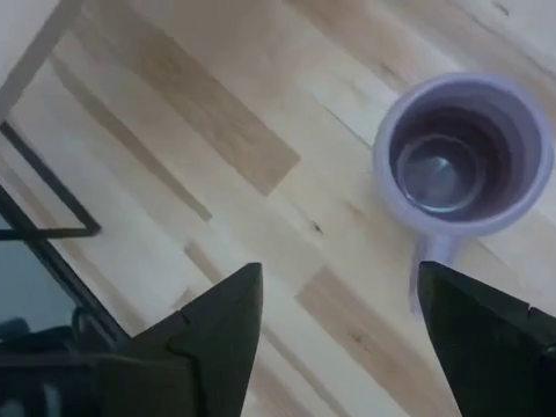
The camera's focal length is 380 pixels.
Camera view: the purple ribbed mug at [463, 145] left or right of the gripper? right
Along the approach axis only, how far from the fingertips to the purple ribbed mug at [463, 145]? approx. 7.2 inches
